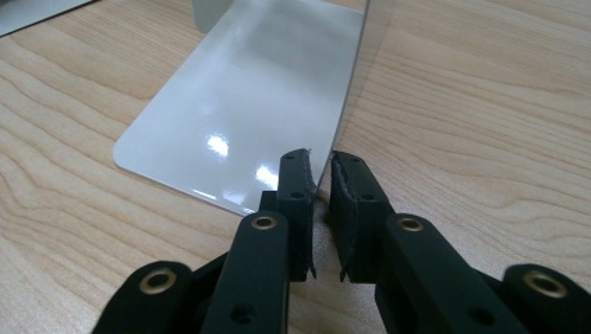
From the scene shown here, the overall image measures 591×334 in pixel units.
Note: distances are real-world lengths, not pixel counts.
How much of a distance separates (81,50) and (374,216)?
0.172m

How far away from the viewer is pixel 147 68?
0.150 metres

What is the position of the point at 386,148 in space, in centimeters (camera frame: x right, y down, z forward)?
(3.8, -0.8, 12.7)

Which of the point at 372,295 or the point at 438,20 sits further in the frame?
the point at 438,20

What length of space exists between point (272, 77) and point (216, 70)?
28 millimetres

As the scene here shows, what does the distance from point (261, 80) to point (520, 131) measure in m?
0.118

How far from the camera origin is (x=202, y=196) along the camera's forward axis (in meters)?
0.114

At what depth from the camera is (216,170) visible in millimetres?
120

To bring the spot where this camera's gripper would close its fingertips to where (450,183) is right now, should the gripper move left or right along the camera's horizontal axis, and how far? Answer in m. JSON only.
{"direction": "right", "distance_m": 0.052}

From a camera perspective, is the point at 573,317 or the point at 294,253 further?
the point at 294,253

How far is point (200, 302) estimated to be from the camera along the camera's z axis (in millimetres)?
62

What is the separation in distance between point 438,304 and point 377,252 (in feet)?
0.088

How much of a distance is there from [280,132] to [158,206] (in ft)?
0.185

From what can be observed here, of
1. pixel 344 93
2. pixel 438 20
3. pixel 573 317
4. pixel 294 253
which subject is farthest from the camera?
pixel 438 20

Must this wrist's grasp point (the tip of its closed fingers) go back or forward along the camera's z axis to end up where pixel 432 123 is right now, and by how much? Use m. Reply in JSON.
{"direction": "forward", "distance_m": 0.021}

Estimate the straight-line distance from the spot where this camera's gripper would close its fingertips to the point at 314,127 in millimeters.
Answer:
30

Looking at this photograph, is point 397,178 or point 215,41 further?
point 215,41

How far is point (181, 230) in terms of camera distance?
108mm

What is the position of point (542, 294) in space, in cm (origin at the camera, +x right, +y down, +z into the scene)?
(4.3, 2.2, 5.2)

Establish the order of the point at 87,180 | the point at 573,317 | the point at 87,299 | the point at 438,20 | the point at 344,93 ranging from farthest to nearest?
the point at 438,20
the point at 344,93
the point at 87,180
the point at 87,299
the point at 573,317

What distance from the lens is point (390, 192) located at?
11.6 cm

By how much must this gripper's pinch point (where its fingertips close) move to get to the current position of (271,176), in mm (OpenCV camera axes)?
(-18, -3, 7)

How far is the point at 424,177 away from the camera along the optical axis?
4.70 inches

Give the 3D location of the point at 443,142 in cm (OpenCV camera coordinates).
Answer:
(6.3, -1.0, 12.8)

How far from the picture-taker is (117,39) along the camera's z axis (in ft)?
0.533

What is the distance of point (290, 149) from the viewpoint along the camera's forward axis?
126mm

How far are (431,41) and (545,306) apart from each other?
14.7 centimetres
